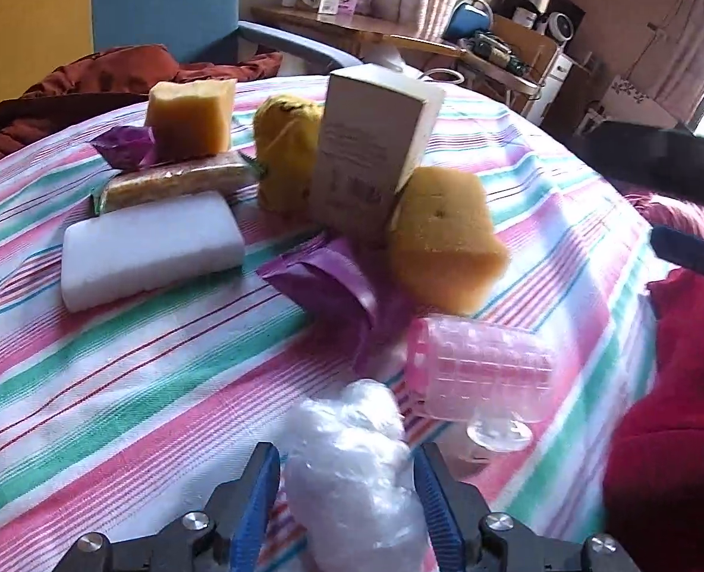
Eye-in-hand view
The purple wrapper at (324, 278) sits 15.5 centimetres from the camera.
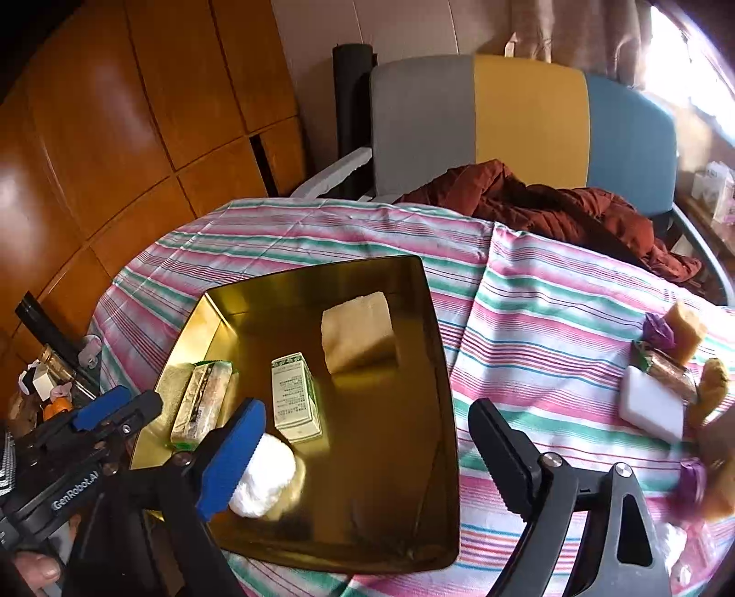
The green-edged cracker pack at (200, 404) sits 24.3 centimetres from the camera.
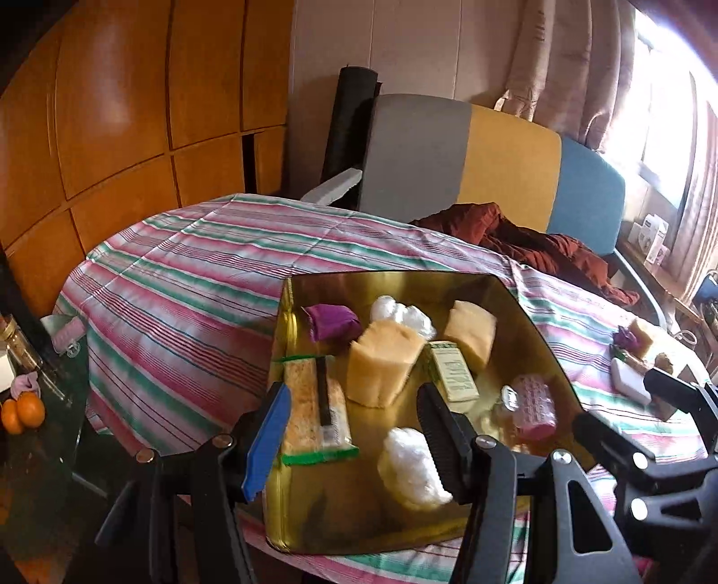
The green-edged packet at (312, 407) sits 22.2 centimetres from the camera.
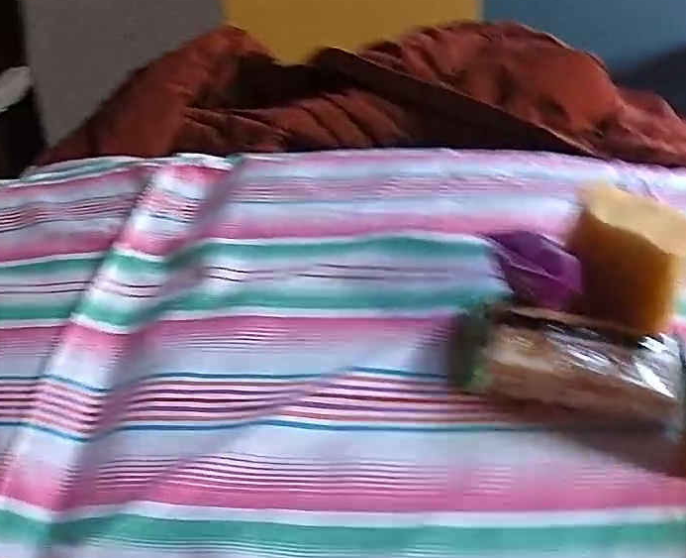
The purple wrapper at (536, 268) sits 27.5 centimetres from the camera.
